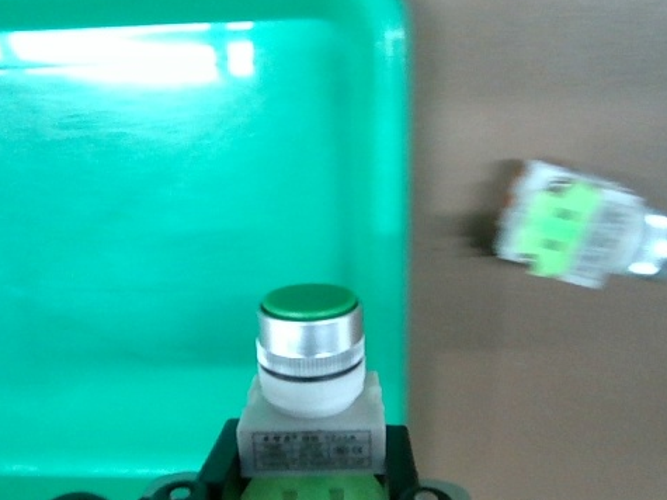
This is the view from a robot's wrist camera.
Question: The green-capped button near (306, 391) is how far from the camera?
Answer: approximately 128 mm

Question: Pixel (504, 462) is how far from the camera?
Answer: approximately 262 mm

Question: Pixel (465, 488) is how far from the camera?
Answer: approximately 269 mm

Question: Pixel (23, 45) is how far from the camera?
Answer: approximately 206 mm

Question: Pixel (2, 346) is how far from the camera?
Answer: approximately 253 mm

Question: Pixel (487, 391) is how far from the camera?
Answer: approximately 248 mm

